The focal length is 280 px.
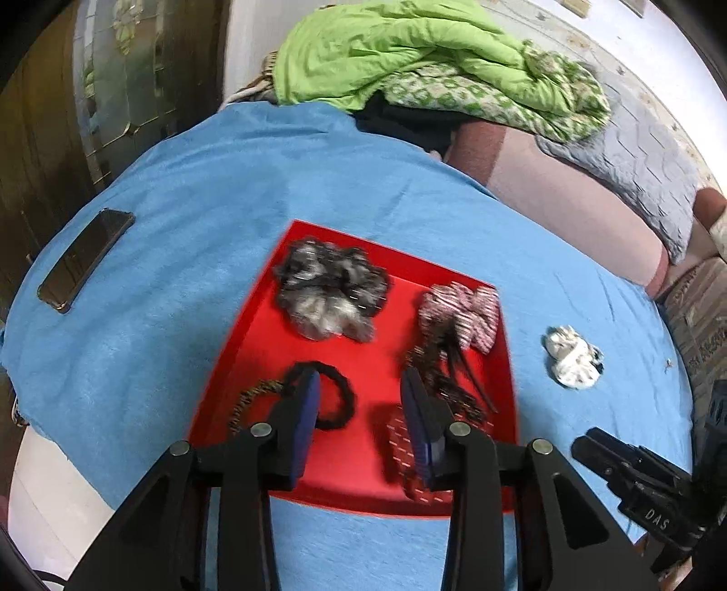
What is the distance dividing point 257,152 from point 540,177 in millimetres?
589

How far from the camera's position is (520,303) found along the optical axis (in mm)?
334

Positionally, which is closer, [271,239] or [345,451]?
[345,451]

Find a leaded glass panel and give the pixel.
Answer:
[113, 82]

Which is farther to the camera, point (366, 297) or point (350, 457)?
point (366, 297)

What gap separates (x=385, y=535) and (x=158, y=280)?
297mm

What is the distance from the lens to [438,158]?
0.592 metres

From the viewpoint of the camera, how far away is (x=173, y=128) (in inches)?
25.12

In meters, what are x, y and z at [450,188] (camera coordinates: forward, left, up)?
(0.487, -0.173, 0.222)

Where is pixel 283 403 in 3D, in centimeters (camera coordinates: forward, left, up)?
(9.6, 2.9, -3.7)

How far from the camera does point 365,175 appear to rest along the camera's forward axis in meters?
0.424

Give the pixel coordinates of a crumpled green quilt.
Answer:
(390, 49)

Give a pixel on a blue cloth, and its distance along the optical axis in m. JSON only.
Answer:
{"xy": [191, 191], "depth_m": 0.310}

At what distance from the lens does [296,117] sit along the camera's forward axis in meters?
0.481

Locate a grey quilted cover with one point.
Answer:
(644, 154)

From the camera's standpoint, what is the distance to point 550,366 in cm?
28.2

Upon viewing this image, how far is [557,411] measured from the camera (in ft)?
0.797

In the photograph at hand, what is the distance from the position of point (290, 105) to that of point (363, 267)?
53.1 cm

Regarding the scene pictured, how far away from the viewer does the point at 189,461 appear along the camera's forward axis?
61mm

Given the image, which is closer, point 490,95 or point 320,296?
point 320,296

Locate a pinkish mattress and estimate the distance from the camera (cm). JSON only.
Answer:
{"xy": [567, 204], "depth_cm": 49.9}

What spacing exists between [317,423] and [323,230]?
179 mm
